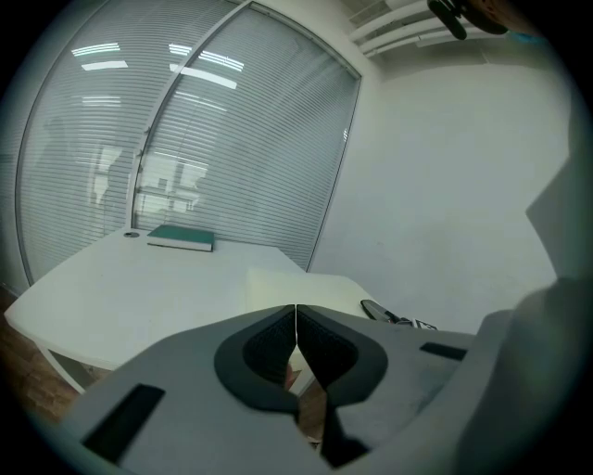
In terms of distance from the camera, by what margin does the green book at pixel (x=182, y=238) exceed the point at (x=190, y=326)? Roughly is fine.
=> 26 centimeters
What's the distance to the point at (x=214, y=174) from the camera position? Roughly is fine.
=> 59 centimeters
Between the point at (x=175, y=236) and the green book at pixel (x=182, y=238), how far is it? Roughly is fine.
=> 4 centimeters
Need the closer of the point at (x=238, y=220) and the point at (x=372, y=225) to the camera.
=> The point at (x=238, y=220)
the point at (x=171, y=290) vs the point at (x=181, y=183), which is further away
=> The point at (x=181, y=183)
